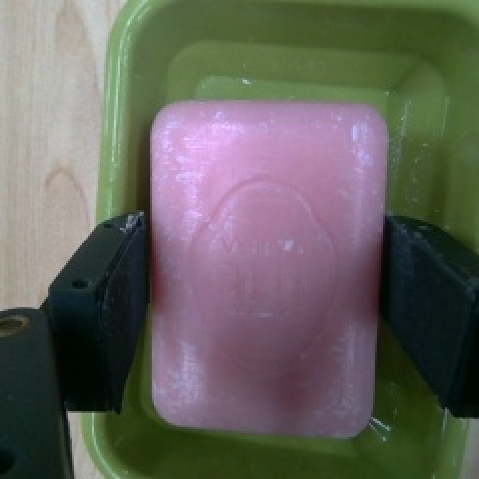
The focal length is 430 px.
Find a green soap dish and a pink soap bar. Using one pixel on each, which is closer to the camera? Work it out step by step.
Green soap dish: at (426, 58), depth ≈ 10.5 cm
Pink soap bar: at (270, 166), depth ≈ 7.7 cm
Compare the depths: 7.7 < 10.5
Closer to the camera: pink soap bar
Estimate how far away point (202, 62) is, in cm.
11.3
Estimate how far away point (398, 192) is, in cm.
11.7
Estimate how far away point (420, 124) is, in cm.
11.1
